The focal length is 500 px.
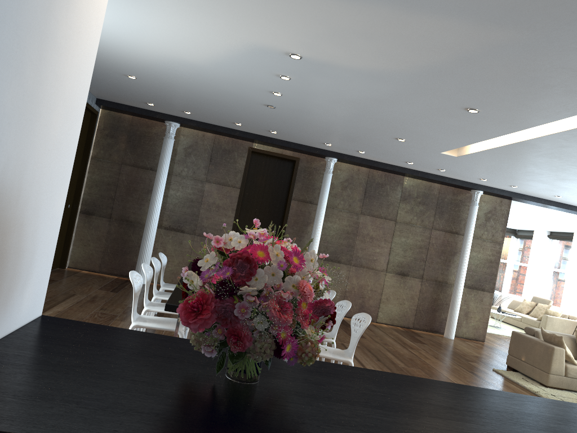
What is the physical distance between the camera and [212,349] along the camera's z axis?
5.16ft

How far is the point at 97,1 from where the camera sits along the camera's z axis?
190 centimetres

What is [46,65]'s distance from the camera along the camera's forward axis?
1.54 m

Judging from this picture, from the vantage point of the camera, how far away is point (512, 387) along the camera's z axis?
6543 mm

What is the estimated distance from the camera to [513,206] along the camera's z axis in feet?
38.4

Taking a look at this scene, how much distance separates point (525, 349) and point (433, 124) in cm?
387

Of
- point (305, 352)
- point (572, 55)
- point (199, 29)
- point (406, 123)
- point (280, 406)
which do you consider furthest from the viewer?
point (406, 123)

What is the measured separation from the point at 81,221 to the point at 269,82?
5.13m

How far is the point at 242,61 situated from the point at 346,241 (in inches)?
209

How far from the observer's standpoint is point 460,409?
6.09ft

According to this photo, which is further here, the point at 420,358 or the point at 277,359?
the point at 420,358

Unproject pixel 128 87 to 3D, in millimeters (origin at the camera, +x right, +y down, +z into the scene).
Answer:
(-2289, -1853, 7160)

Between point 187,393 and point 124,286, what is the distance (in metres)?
7.20

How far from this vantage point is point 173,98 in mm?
7309

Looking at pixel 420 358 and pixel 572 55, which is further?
pixel 420 358

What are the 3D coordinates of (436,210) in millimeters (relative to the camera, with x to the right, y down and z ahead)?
(2909, -116, 9828)

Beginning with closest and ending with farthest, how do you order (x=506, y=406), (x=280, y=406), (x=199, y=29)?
(x=280, y=406), (x=506, y=406), (x=199, y=29)

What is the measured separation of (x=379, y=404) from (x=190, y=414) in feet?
2.33

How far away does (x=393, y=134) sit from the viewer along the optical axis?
679 centimetres

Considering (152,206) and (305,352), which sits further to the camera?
(152,206)

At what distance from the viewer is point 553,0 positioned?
2776 millimetres

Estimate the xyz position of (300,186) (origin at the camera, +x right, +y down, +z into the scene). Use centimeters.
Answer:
(23, -56, 946)

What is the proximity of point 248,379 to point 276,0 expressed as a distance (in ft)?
8.91
